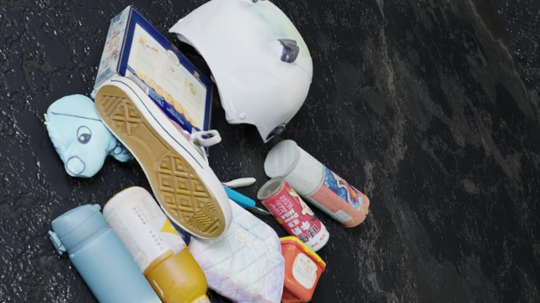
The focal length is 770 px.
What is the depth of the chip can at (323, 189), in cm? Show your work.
Opposite edges: (269, 151), (368, 214)
Real span parallel to the image plane ≈ 20.3 cm
Span in pixels = √((368 - 269)² + (214 - 151)²) = 117 px
Depth = focal length · real span / span in pixels = 770 · 20.3 / 117 = 133.6 cm
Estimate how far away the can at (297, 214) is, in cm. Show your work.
Opposite edges: (265, 182), (323, 247)
Real span parallel to the image plane ≈ 14.2 cm
Span in pixels = √((323 - 265)² + (247 - 182)²) = 87 px
Depth = focal length · real span / span in pixels = 770 · 14.2 / 87 = 125.7 cm
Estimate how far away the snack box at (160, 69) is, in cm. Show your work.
Opposite edges: (104, 43), (212, 94)
Real span parallel to the image plane ≈ 17.0 cm
Span in pixels = √((212 - 104)² + (94 - 43)²) = 119 px
Depth = focal length · real span / span in pixels = 770 · 17.0 / 119 = 110.0 cm
